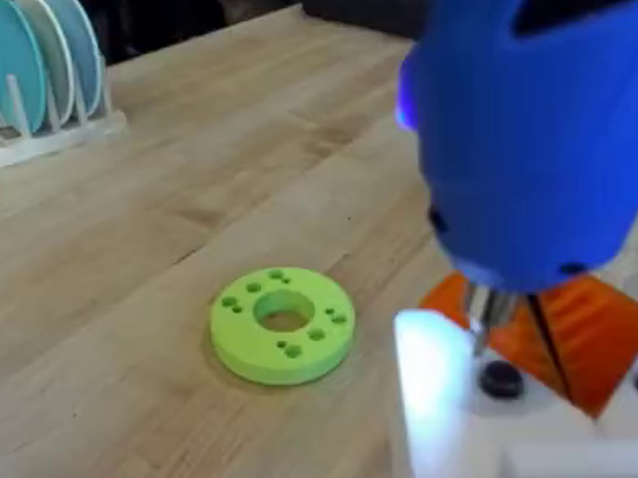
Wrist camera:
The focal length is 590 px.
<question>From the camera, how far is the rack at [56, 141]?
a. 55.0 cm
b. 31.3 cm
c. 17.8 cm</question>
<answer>a.</answer>
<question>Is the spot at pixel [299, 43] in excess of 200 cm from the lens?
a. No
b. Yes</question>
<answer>a.</answer>
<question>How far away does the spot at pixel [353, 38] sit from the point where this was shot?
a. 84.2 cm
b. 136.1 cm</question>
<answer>a.</answer>
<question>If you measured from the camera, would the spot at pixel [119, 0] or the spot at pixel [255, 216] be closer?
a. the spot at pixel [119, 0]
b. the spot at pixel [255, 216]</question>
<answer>b.</answer>
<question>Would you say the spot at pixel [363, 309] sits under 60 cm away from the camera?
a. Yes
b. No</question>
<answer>a.</answer>
